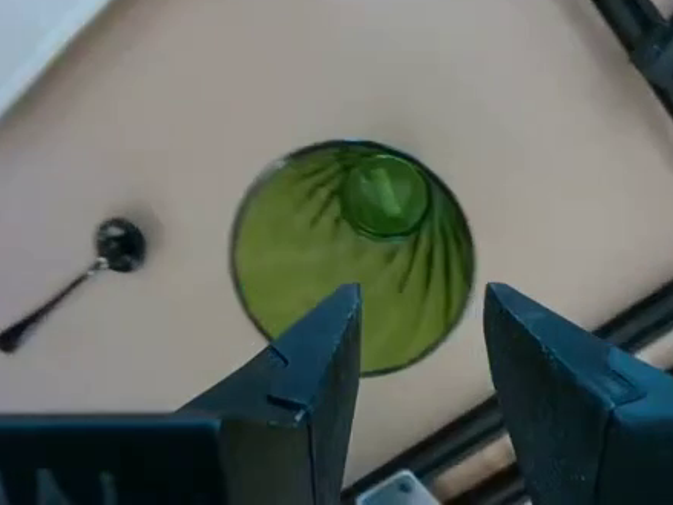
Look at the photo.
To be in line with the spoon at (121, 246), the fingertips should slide 193 mm to the left.
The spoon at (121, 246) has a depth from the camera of 339 mm.
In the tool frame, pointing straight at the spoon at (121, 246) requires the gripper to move down.
